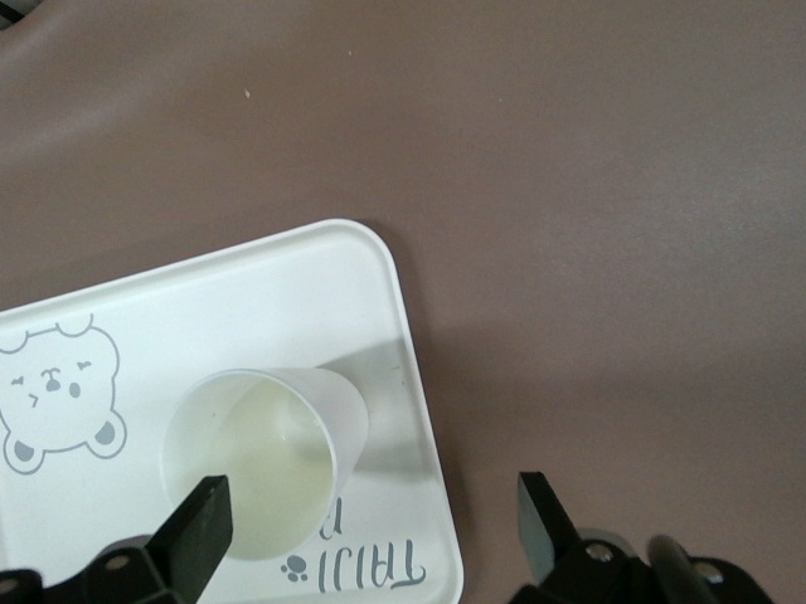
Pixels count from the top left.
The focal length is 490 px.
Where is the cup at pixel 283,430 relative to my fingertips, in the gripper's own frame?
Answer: Left: 5.5 cm, then down: 2.1 cm, then forward: 10.0 cm
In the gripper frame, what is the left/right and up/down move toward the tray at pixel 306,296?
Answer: Left: 4.3 cm, then up: 5.1 cm
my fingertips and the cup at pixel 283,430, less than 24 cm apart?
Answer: Yes
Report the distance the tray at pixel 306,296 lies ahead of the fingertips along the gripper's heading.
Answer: 11.5 cm
